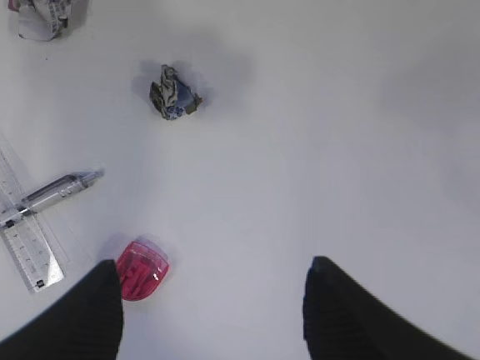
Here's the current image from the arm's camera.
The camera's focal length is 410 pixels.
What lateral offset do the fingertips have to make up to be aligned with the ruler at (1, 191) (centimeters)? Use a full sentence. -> Lining my fingers up with the ruler at (1, 191) takes a sideways move of 15.5 centimeters to the left.
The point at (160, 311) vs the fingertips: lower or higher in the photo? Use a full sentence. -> The point at (160, 311) is lower in the photo.
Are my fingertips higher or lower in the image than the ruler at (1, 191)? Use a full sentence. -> The fingertips are lower in the image.
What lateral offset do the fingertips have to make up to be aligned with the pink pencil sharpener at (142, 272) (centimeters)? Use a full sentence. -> Lining my fingers up with the pink pencil sharpener at (142, 272) takes a sideways move of 4.9 centimeters to the left.
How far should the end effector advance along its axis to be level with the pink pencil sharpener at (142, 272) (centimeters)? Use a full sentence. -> Only counting the approach direction, the pink pencil sharpener at (142, 272) is forward of the fingertip plane by 15.7 centimeters.
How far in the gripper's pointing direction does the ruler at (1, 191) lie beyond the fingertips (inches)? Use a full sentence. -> The forward distance from the fingertips along the gripper's pointing direction to the ruler at (1, 191) is 7.3 inches.
